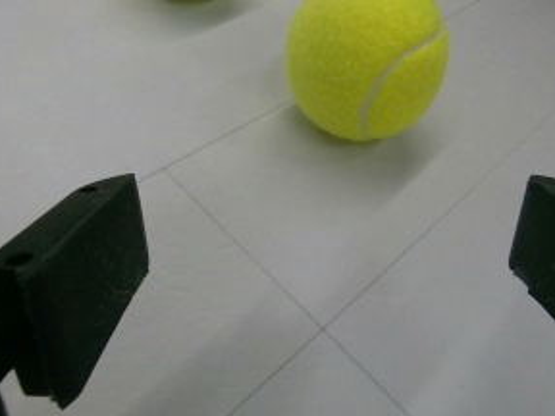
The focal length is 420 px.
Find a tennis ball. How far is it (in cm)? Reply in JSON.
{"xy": [369, 45], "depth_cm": 14.4}
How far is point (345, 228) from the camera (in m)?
0.16
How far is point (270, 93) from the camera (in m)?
0.21
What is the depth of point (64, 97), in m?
0.19
